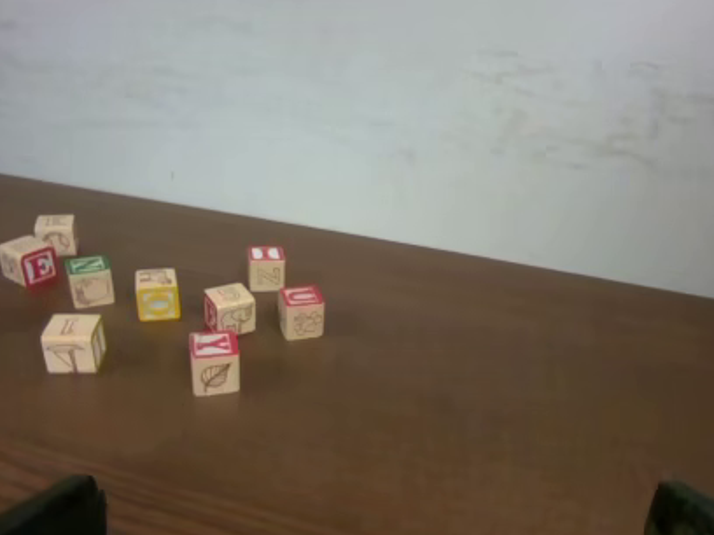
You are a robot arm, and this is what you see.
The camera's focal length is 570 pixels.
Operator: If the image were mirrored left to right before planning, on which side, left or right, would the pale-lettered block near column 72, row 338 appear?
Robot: Right
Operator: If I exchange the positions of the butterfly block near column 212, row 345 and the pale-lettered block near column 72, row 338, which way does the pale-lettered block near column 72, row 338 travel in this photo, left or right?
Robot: Right
